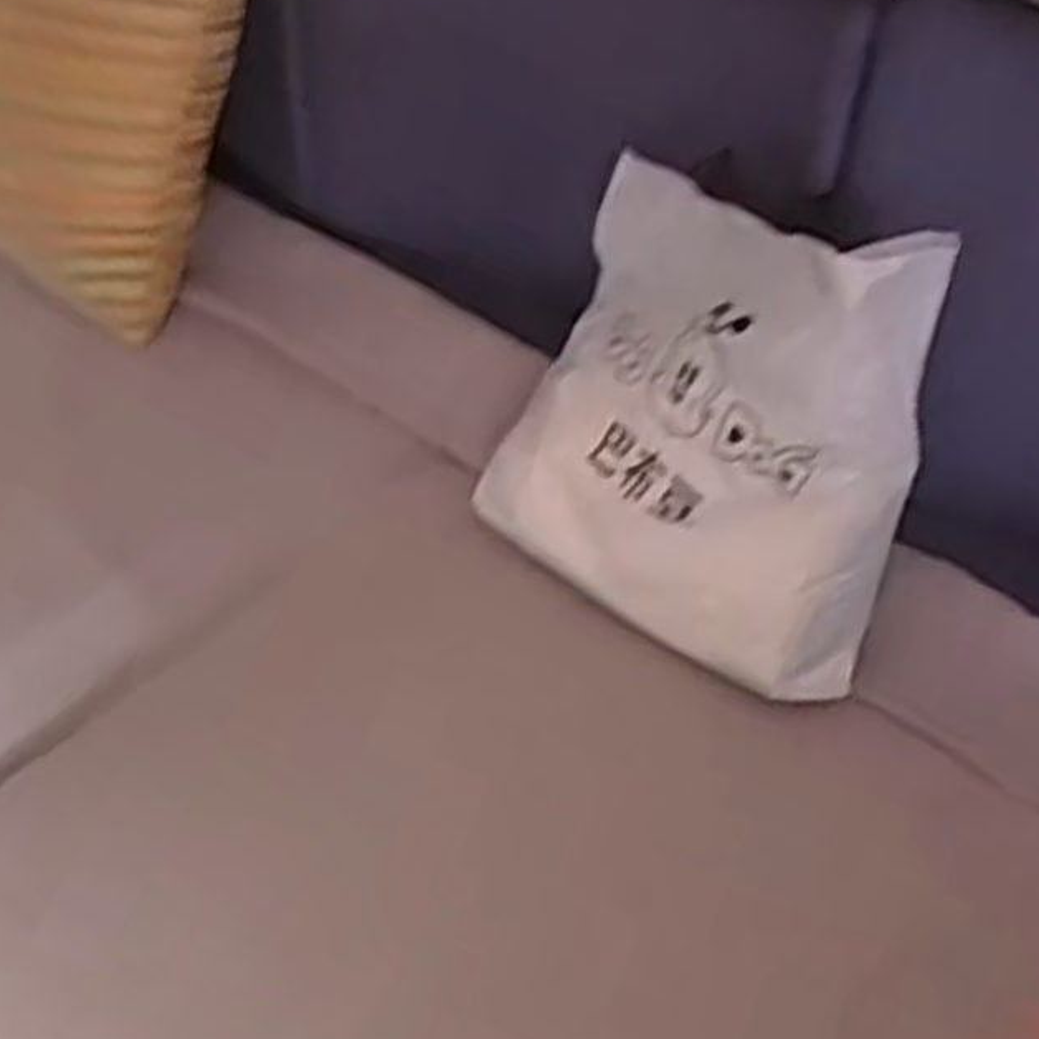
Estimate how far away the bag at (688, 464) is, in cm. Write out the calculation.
Edge pixels: (928, 233), (783, 706)
Real size ~ 34.2 cm
Apparent size = sqrt((928 - 783)**2 + (706 - 233)**2) = 495 px
Focal length ~ 1230 px
Depth = focal length * real size / apparent size = 1230 * 34.2 / 495 = 85.0 cm
